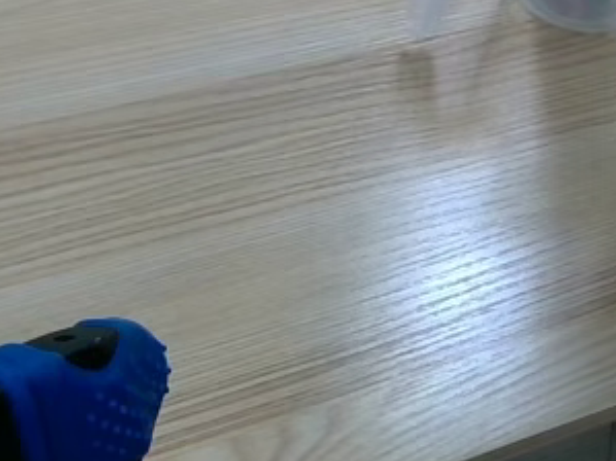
- From the camera, how far is the spot at [93, 114]?
A: 36.5 cm
B: 79.1 cm
C: 171.4 cm
- A
- From the camera, how far is the spot at [38, 167]?
A: 19.3 cm
B: 112.3 cm
C: 34.7 cm
D: 62.5 cm
- C
- From the camera, how far is the spot at [423, 225]?
A: 32.0 cm
B: 61.8 cm
- A
- From the camera, how far is the spot at [277, 108]?
A: 18.6 cm
B: 4.9 cm
C: 36.3 cm
D: 9.6 cm
- C
